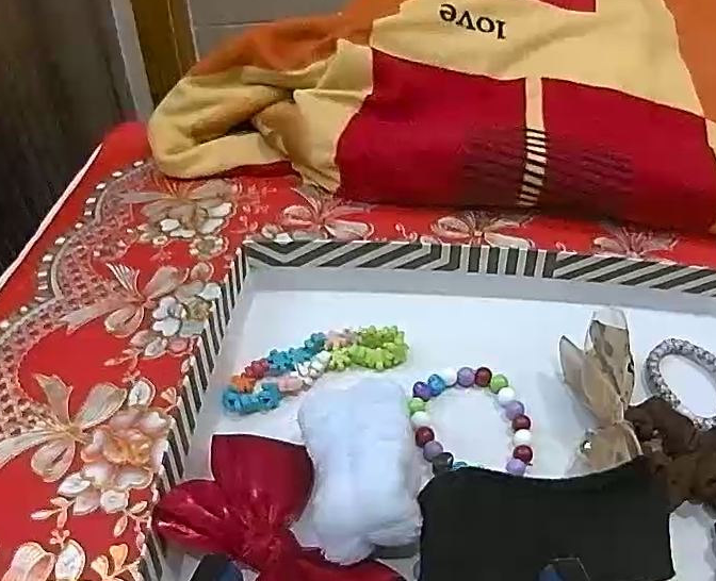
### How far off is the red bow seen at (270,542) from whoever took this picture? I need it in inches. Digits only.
9.7

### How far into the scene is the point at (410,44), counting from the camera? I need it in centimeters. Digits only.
49.2

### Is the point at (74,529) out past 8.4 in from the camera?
Yes

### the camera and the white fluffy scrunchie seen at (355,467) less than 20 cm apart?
No

